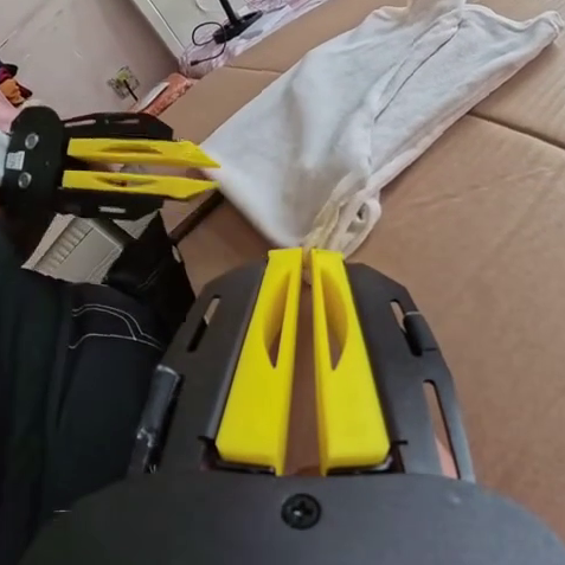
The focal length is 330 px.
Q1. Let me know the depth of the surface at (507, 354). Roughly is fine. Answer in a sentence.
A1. Looking through the camera, the surface at (507, 354) is about 7 inches away.

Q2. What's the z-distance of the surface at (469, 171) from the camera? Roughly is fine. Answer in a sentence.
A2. The surface at (469, 171) is at a depth of 10 inches.

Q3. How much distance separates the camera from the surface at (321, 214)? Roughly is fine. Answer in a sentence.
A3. The distance from the camera to the surface at (321, 214) comes out to 12 inches.

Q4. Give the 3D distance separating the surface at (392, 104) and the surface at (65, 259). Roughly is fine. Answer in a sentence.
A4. The straight-line distance between the surface at (392, 104) and the surface at (65, 259) is 63 inches.

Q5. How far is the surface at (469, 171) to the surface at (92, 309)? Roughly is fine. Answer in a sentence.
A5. As the crow flies, the surface at (469, 171) to the surface at (92, 309) is 20 inches.

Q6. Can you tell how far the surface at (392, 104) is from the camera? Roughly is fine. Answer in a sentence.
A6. The depth at the surface at (392, 104) is 13 inches.

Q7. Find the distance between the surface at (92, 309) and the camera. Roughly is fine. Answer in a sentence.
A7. From the viewpoint of this photo, the surface at (92, 309) is 17 inches away.

